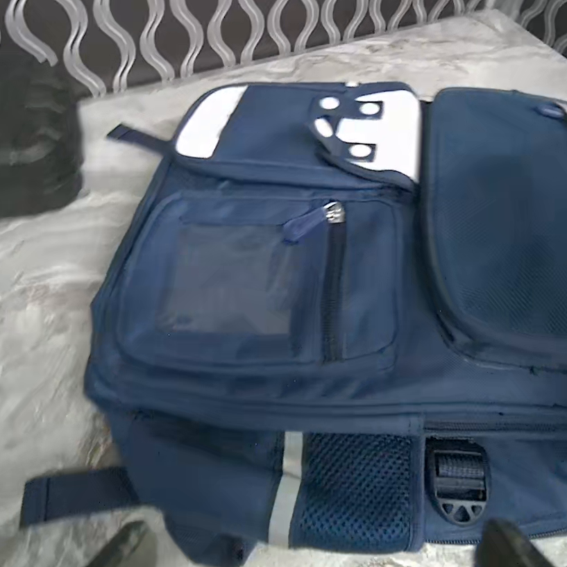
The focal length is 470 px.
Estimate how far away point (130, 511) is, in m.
0.29
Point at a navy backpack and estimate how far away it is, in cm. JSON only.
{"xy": [404, 297], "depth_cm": 27.9}
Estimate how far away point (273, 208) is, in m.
0.33
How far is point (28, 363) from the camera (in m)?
0.33
